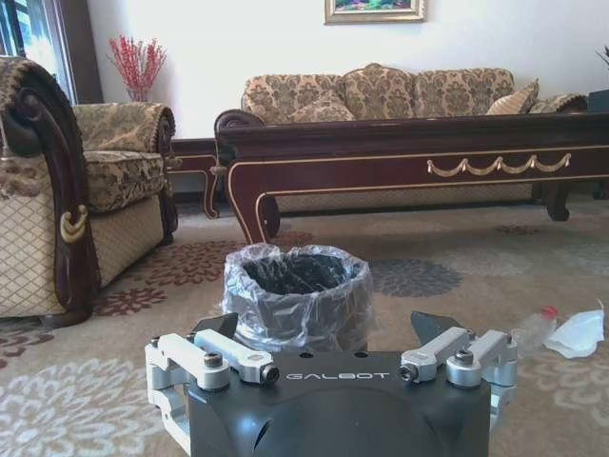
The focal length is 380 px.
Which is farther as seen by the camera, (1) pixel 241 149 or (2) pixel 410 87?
(2) pixel 410 87

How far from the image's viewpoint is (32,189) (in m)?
0.78

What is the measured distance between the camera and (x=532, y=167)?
1.17 meters

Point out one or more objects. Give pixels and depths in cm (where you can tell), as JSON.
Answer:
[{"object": "bin", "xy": [297, 290]}, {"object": "whitish trash", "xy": [571, 333], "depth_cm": 83.7}]

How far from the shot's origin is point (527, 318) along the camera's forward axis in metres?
0.94

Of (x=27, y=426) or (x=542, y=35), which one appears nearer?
(x=27, y=426)

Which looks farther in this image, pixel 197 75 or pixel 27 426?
pixel 197 75

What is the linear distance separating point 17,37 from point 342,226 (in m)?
2.59

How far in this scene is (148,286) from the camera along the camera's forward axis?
1.30 meters

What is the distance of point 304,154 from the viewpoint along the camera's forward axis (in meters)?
1.12

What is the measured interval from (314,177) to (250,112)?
128.2 cm

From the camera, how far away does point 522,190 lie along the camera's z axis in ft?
7.73

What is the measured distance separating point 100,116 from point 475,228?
6.061 ft

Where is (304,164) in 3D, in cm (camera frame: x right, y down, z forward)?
(-0.4, -20.9, 112.9)

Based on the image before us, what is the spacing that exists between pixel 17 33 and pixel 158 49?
0.90 metres

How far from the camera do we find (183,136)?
121.82 inches

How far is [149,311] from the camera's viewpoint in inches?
43.25

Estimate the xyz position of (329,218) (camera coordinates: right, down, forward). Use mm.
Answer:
(142, -93, 2292)
